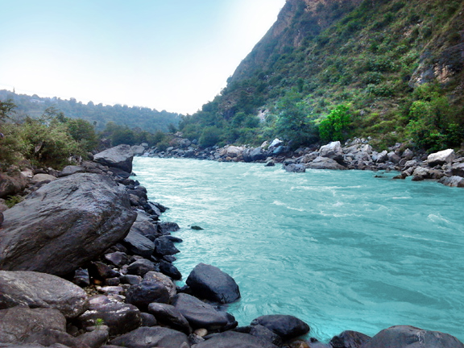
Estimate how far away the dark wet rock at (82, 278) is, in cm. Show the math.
Opposite edges: (81, 268), (81, 286)
Actual span ~ 28.1 cm
Apparent span = 286 - 268 = 18 px
Focal length ~ 280 px
Depth = focal length * actual span / apparent span = 280 * 28.1 / 18 = 437.1 cm
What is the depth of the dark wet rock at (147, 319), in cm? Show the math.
Opposite edges: (141, 320), (156, 320)
Actual span ~ 19.0 cm
Apparent span = 156 - 141 = 15 px
Depth = focal length * actual span / apparent span = 280 * 19.0 / 15 = 354.7 cm
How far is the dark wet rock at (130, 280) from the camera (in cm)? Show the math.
Opposite edges: (119, 279), (141, 280)
Actual span ~ 35.9 cm
Apparent span = sqrt((141 - 119)**2 + (280 - 279)**2) = 22 px
Depth = focal length * actual span / apparent span = 280 * 35.9 / 22 = 456.9 cm
